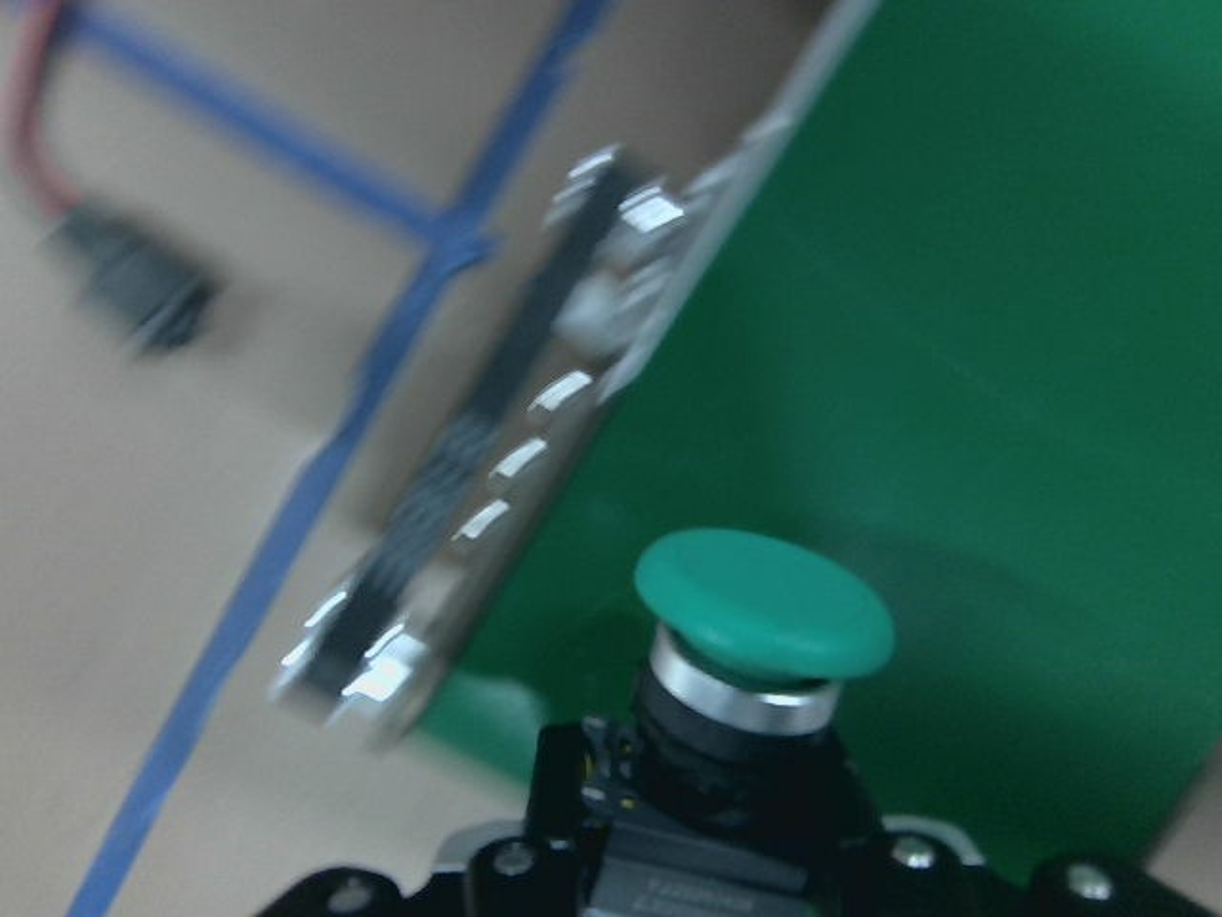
the green button at (x=757, y=602) breadth: 4 cm
depth reading for the green button at (x=757, y=602): 13 cm
